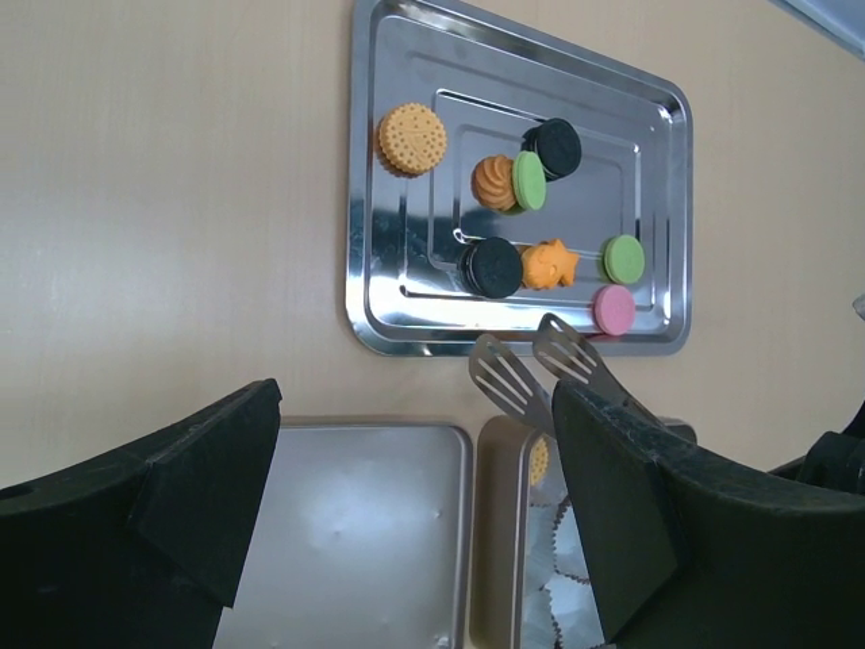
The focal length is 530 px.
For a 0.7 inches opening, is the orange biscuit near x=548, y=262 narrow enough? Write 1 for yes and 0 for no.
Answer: 0
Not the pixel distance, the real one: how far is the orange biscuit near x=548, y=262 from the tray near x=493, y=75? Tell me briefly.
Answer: Close to 6.0 inches.
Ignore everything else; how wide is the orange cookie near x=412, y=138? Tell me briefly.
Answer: Something like 1.8 inches.
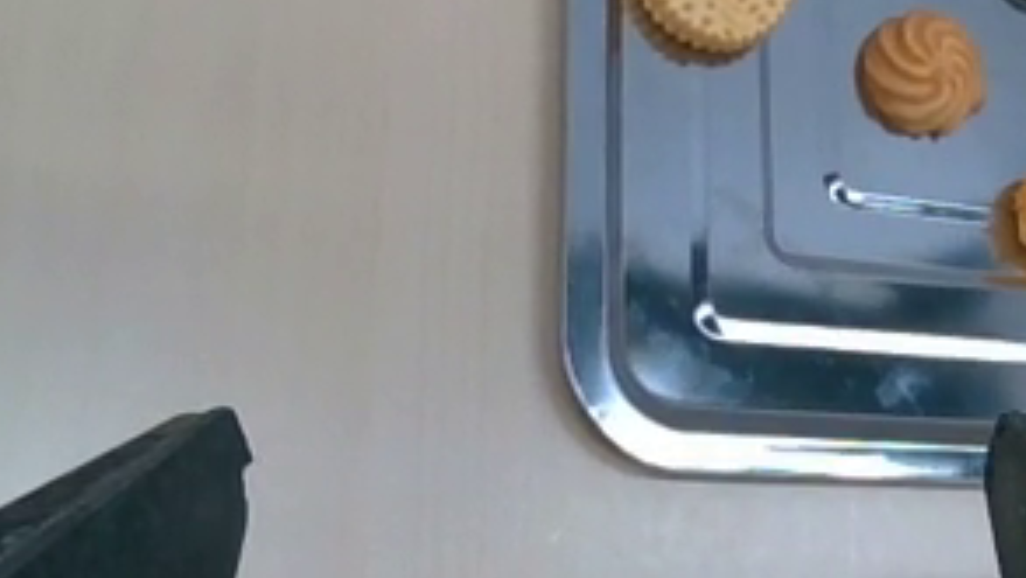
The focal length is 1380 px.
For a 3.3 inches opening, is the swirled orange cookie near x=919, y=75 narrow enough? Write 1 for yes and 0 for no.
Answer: 1
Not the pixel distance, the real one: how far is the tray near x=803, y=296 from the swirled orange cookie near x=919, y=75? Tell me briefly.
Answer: Close to 3.1 inches.
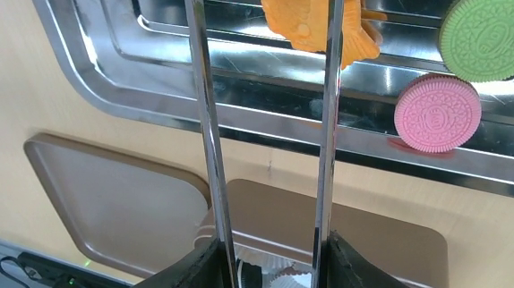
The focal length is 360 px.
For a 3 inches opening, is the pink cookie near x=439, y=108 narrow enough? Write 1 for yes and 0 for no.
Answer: 1
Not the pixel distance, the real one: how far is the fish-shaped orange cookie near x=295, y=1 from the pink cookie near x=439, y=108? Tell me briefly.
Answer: Close to 3.6 inches.
